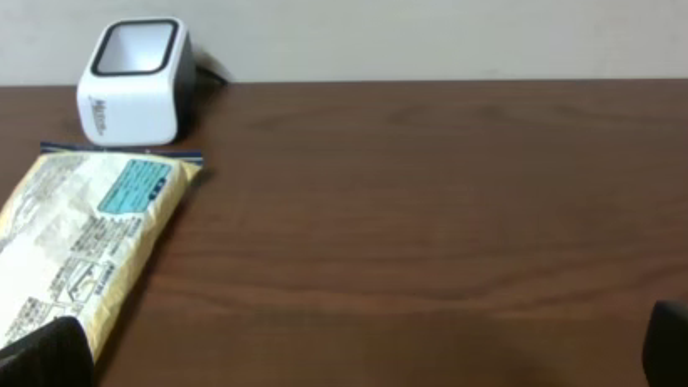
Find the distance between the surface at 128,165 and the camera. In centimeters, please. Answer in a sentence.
The z-distance from the camera to the surface at 128,165 is 41 cm.
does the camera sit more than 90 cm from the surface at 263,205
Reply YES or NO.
NO
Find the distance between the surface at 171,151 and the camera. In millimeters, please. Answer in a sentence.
Along the camera's viewing axis, the surface at 171,151 is 496 mm out.
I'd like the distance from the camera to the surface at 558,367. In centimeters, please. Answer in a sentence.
The range from the camera to the surface at 558,367 is 28 cm.
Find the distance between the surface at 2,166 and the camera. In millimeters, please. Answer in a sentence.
Looking through the camera, the surface at 2,166 is about 490 mm away.
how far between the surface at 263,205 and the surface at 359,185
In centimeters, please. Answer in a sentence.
The distance separating the surface at 263,205 and the surface at 359,185 is roughly 8 cm.
